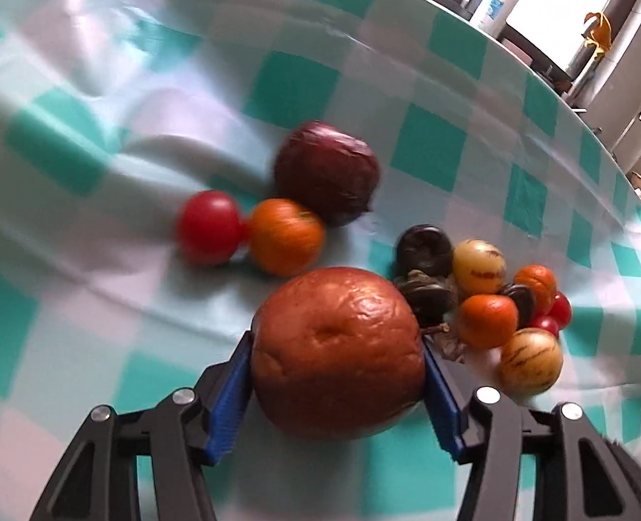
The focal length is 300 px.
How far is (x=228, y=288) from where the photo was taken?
0.491 feet

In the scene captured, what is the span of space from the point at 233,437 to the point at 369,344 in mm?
49

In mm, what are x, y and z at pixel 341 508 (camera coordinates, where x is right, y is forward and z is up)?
(8, 99, -108)

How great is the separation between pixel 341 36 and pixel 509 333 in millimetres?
240

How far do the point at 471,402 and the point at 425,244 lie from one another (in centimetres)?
12.4

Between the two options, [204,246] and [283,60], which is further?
[283,60]

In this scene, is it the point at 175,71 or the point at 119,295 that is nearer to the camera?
the point at 119,295

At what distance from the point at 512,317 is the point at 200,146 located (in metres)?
0.212

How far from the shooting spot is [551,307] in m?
0.195

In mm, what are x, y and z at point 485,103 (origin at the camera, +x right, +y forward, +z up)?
(141, 209, 137)

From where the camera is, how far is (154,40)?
152 mm

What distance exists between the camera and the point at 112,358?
0.349 ft

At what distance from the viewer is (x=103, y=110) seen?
0.376 ft

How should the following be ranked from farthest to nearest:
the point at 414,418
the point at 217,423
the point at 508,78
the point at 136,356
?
the point at 508,78 > the point at 414,418 > the point at 136,356 > the point at 217,423

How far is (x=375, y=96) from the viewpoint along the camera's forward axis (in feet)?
0.643

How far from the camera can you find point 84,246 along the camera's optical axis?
0.378 feet

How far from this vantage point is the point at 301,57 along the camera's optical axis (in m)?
0.184

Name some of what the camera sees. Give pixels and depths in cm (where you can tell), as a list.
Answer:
- large brown wrinkled fruit (339,351): 8.0 cm
- white bottle (499,4)
- tomato (208,228): 13.6 cm
- dark red fruit (327,174): 15.3 cm
- orange (285,235): 14.7 cm
